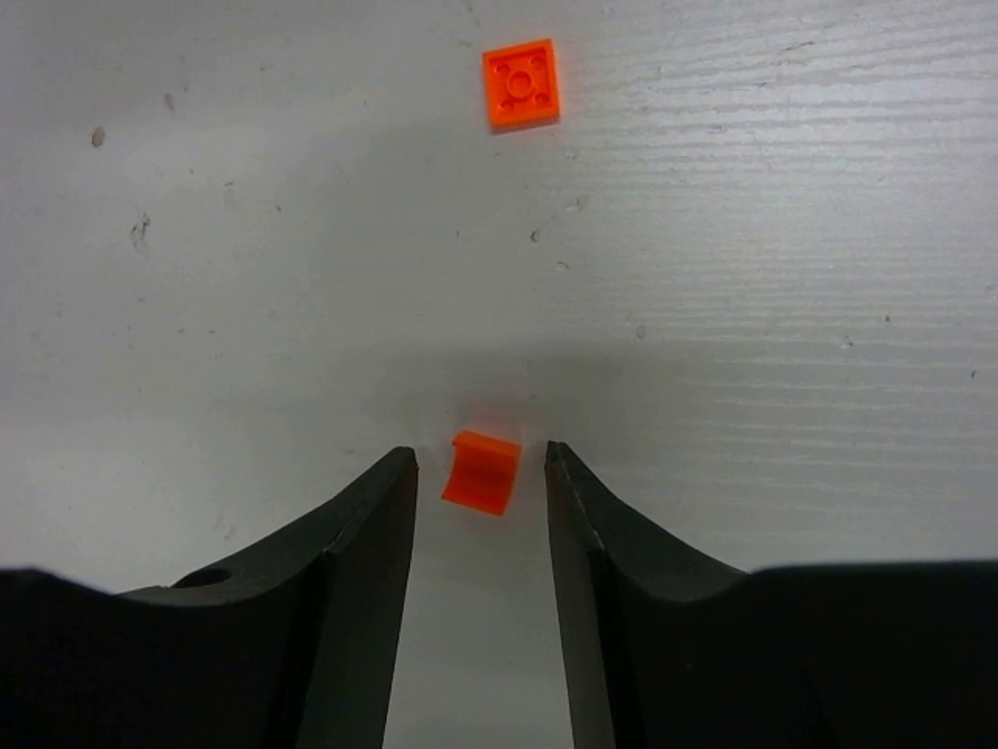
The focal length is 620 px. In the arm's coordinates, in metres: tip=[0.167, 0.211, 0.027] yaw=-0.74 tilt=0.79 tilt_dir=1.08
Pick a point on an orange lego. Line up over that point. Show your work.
Orange lego: pixel (487, 461)
Where the gripper would land: (484, 455)
Offset right in the picture ~ 0.000 m
Offset up in the picture ~ -0.001 m
Picture right, in the arm's axes = (cos(yaw), sin(yaw)) = (cos(-0.74), sin(-0.74)) = (0.738, -0.674)
Picture up, in the arm's axes = (-sin(yaw), cos(yaw)) = (0.674, 0.738)
Move = offset right * picture right + offset up * picture up = 0.000 * (0.738, -0.674) + (-0.001) * (0.674, 0.738) = (-0.001, -0.001) m
Target = tip + move = (0.167, 0.211) + (-0.001, -0.001) = (0.166, 0.210) m
Length of the move = sqrt((-0.001)**2 + (-0.001)**2) = 0.001 m
Lined up already (within 0.02 m)? 0.001 < 0.02, so yes
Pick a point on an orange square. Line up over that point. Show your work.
Orange square: pixel (521, 81)
Where the gripper would land: (484, 455)
Offset right in the picture ~ 0.010 m
Offset up in the picture ~ 0.087 m
Picture right, in the arm's axes = (cos(yaw), sin(yaw)) = (cos(-0.74), sin(-0.74)) = (0.738, -0.674)
Picture up, in the arm's axes = (-sin(yaw), cos(yaw)) = (0.674, 0.738)
Move = offset right * picture right + offset up * picture up = 0.010 * (0.738, -0.674) + 0.087 * (0.674, 0.738) = (0.066, 0.057) m
Target = tip + move = (0.167, 0.211) + (0.066, 0.057) = (0.233, 0.268) m
Length of the move = sqrt(0.066**2 + 0.057**2) = 0.087 m
Lined up already (within 0.02 m)? 0.087 >= 0.02, so no
